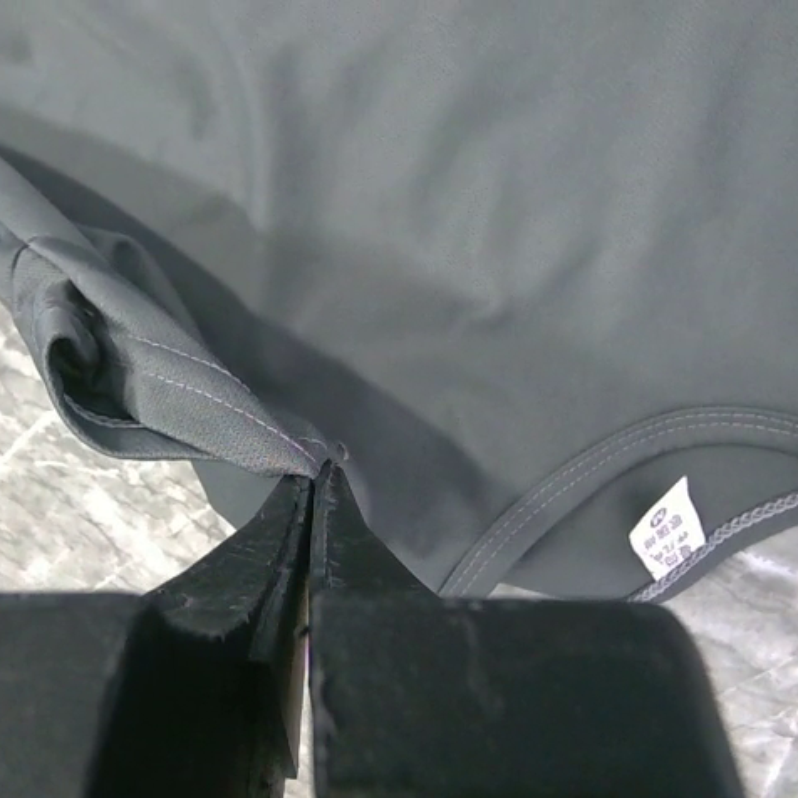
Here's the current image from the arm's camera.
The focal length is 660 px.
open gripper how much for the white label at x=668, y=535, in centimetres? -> around 2.3 cm
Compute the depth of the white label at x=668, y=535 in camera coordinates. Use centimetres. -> around 21.1 cm
